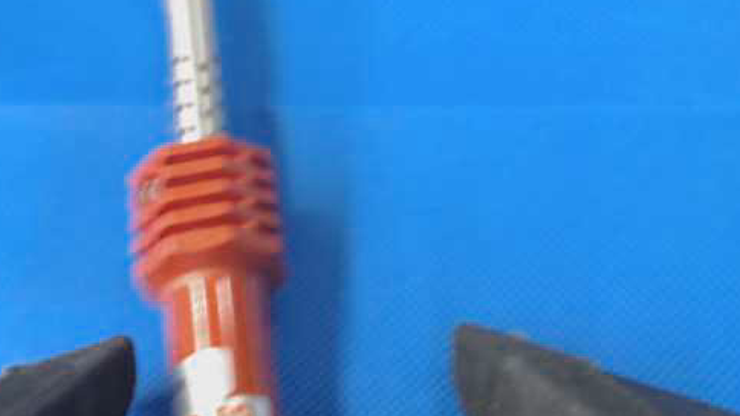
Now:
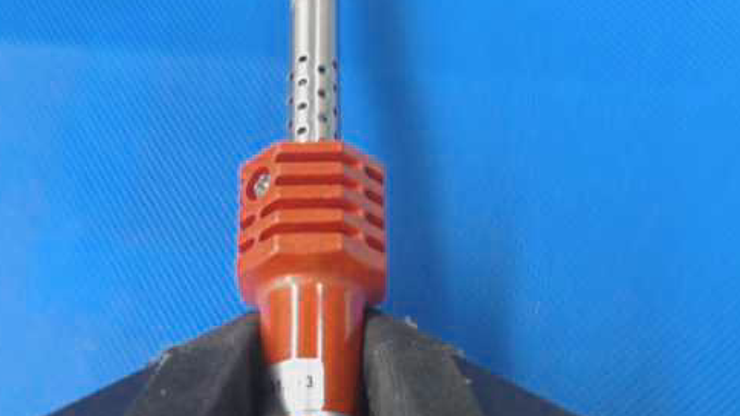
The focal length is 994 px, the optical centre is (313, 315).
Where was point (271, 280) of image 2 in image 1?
[170, 281]
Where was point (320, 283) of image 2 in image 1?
[218, 277]
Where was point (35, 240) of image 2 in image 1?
out of view
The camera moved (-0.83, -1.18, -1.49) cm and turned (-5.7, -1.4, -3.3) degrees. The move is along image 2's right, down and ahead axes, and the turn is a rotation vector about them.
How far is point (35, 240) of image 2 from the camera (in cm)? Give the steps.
In image 1: out of view, so can't triangulate
Depth ~ 19.9 cm
